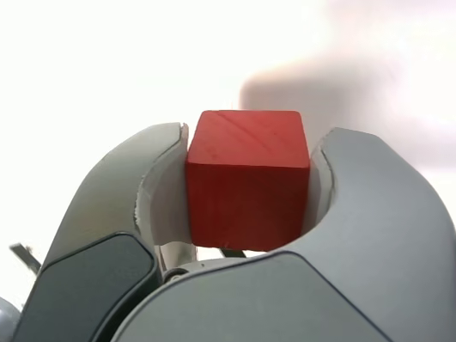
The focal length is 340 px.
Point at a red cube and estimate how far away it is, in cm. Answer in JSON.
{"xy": [236, 198], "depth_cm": 11.2}
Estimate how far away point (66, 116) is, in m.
0.228
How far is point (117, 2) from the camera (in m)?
0.183
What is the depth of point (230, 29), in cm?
18.0
